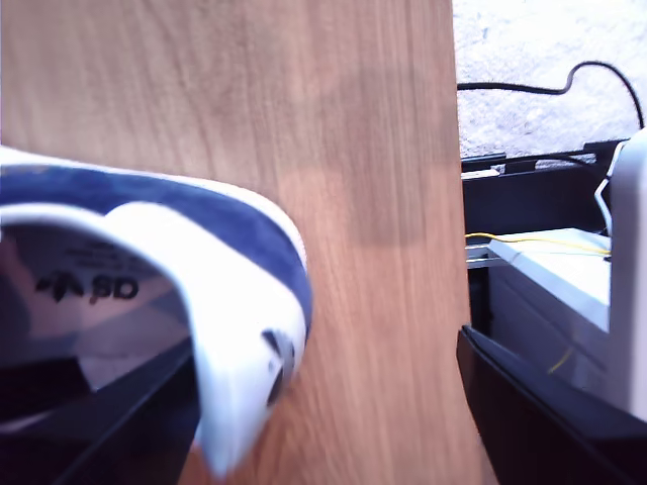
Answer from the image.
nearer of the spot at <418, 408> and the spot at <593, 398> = the spot at <593, 398>
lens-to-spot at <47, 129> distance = 19.1 cm
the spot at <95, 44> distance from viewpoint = 18.4 cm
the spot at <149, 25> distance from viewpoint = 18.2 cm
